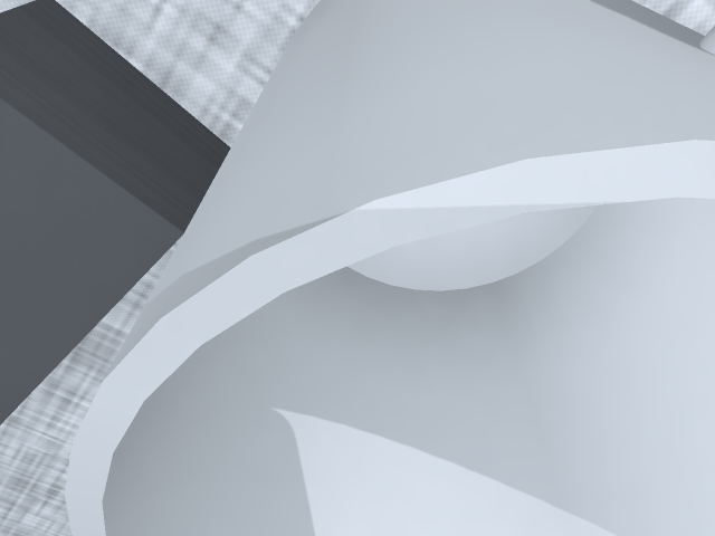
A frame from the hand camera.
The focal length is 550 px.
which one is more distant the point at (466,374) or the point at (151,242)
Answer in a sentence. Of the point at (466,374) and the point at (151,242), the one farther from the camera is the point at (466,374).
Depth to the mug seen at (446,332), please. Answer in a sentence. The mug seen at (446,332) is at a depth of 5.5 inches.
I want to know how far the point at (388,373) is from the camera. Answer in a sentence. The point at (388,373) appears at a camera distance of 4.9 inches.
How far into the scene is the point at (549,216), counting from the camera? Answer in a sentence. The camera sees the point at (549,216) at a depth of 5.4 inches.
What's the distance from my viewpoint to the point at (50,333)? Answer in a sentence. In camera coordinates, the point at (50,333) has a depth of 4.7 inches.
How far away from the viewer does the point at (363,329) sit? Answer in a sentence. The range from the camera to the point at (363,329) is 5.2 inches.
